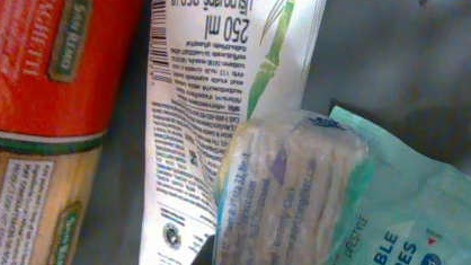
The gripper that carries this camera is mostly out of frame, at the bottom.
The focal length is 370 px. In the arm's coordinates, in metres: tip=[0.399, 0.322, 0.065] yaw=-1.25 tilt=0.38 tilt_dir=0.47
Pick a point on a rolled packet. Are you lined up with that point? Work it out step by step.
Rolled packet: at (282, 201)
Going straight down, the gripper lands at: (262, 253)
Gap right in the image ≈ 0.005 m
Gap up in the image ≈ 0.024 m
Image right, in the arm's axes = (cos(yaw), sin(yaw)) = (cos(-1.25), sin(-1.25)) = (0.315, -0.949)
Image up, in the arm's axes = (-sin(yaw), cos(yaw)) = (0.949, 0.315)
Move = gap right * image right + gap up * image up = 0.005 * (0.315, -0.949) + 0.024 * (0.949, 0.315) = (0.024, 0.003) m
Target = tip + move = (0.399, 0.322) + (0.024, 0.003) = (0.423, 0.325) m
Distance to move = sqrt(0.024^2 + 0.003^2) = 0.024 m
Lined up (within 0.02 m)? 0.024 >= 0.02, so no
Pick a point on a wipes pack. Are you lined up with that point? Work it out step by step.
Wipes pack: at (445, 247)
Going straight down, the gripper lands at: (262, 253)
Gap right in the image ≈ 0.049 m
Gap up in the image ≈ 0.001 m
Image right, in the arm's axes = (cos(yaw), sin(yaw)) = (cos(-1.25), sin(-1.25)) = (0.315, -0.949)
Image up, in the arm's axes = (-sin(yaw), cos(yaw)) = (0.949, 0.315)
Move = gap right * image right + gap up * image up = 0.049 * (0.315, -0.949) + 0.001 * (0.949, 0.315) = (0.016, -0.046) m
Target = tip + move = (0.399, 0.322) + (0.016, -0.046) = (0.415, 0.276) m
Distance to move = sqrt(0.016^2 + (-0.046)^2) = 0.049 m
Lined up (within 0.02 m)? 0.049 >= 0.02, so no
